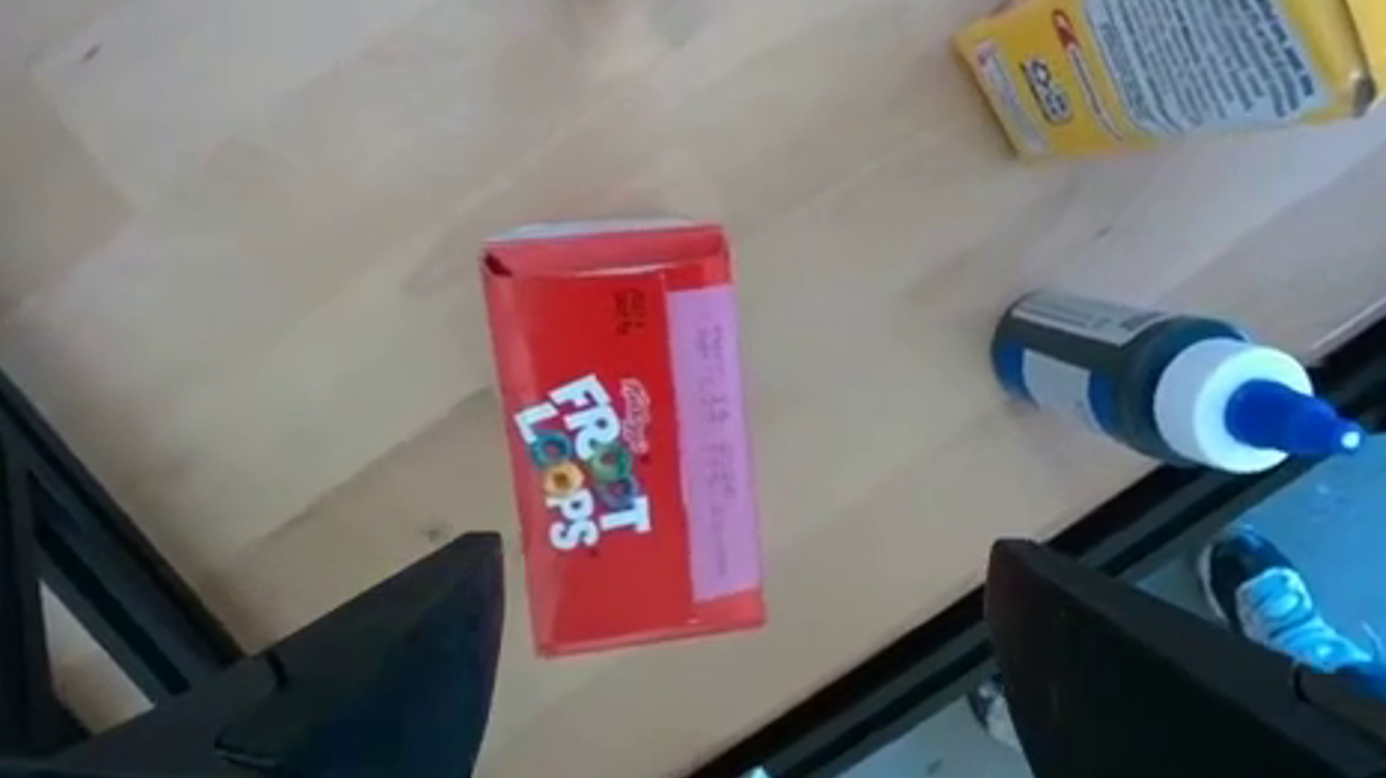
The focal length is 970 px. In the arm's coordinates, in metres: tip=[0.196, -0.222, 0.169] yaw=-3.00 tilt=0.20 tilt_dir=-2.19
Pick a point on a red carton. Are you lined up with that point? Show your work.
Red carton: at (621, 439)
Where the gripper would land: (670, 456)
Gap right in the image ≈ -0.009 m
Gap up in the image ≈ 0.003 m
Image right, in the arm's axes = (cos(yaw), sin(yaw)) = (cos(-3.00), sin(-3.00)) = (-0.990, -0.141)
Image up, in the arm's axes = (-sin(yaw), cos(yaw)) = (0.141, -0.990)
Move = gap right * image right + gap up * image up = -0.009 * (-0.990, -0.141) + 0.003 * (0.141, -0.990) = (0.009, -0.002) m
Goal = tip + move = (0.196, -0.222) + (0.009, -0.002) = (0.205, -0.224) m
Distance to move = sqrt(0.009^2 + (-0.002)^2) = 0.009 m
Lined up (within 0.02 m)? 0.009 < 0.02, so yes
